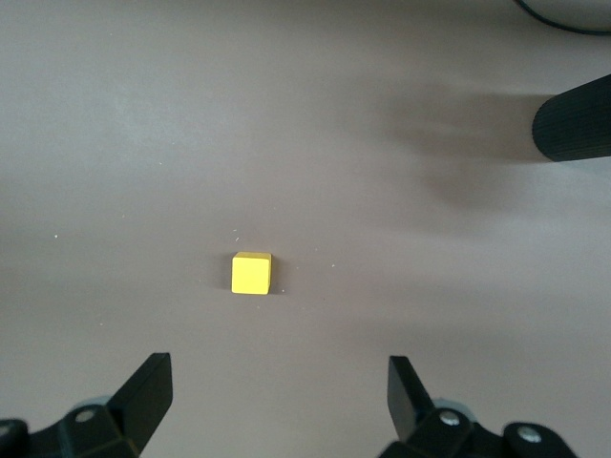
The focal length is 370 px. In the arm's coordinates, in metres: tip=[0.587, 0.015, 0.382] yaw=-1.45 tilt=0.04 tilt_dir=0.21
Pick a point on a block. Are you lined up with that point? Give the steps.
Block: at (251, 275)
Spot straight below the gripper: (299, 251)
Gap right in the picture ≈ -0.062 m
Gap up in the picture ≈ -0.024 m
Picture right, in the arm's axes = (cos(yaw), sin(yaw)) = (cos(-1.45), sin(-1.45)) = (0.121, -0.993)
Picture up, in the arm's axes = (-sin(yaw), cos(yaw)) = (0.993, 0.121)
Move = gap right × picture right + gap up × picture up = -0.062 × (0.121, -0.993) + (-0.024) × (0.993, 0.121) = (-0.031, 0.059) m
Goal = tip + move = (0.587, 0.015) + (-0.031, 0.059) = (0.556, 0.074) m
Distance to move = √((-0.031)² + 0.059²) = 0.067 m
Lined up (within 0.02 m)? 0.067 ≥ 0.02, so no
